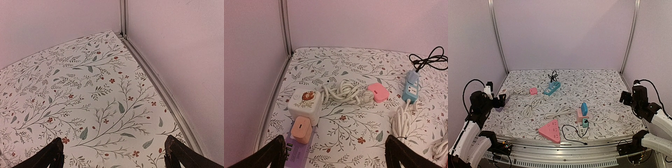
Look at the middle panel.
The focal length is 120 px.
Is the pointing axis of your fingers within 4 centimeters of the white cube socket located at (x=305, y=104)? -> No
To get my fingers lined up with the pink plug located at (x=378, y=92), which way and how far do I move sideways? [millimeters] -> Right by 132 millimeters
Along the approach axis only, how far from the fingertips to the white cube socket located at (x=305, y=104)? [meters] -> 0.116 meters
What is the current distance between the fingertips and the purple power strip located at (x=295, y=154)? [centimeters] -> 15.6 centimeters
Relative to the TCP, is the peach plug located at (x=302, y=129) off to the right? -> No
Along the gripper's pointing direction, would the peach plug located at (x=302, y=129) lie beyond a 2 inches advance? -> Yes
